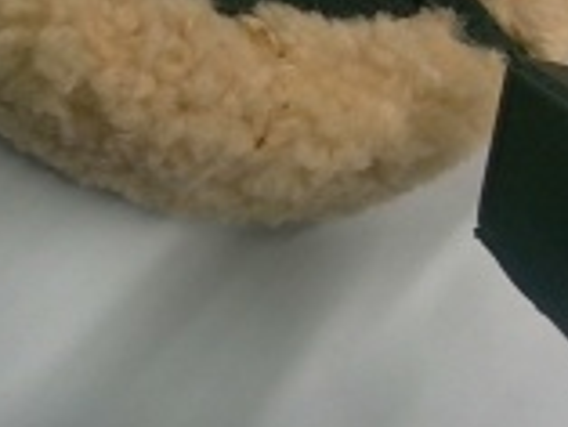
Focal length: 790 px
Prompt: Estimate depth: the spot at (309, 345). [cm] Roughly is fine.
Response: Maybe 13 cm.

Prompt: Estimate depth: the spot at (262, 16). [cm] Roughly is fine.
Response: Maybe 10 cm.

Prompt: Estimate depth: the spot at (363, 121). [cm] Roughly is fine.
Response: Maybe 11 cm.

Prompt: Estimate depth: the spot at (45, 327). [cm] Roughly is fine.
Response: Maybe 11 cm.

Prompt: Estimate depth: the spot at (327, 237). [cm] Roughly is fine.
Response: Maybe 13 cm.

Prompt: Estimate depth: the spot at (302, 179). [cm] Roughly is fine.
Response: Maybe 11 cm.

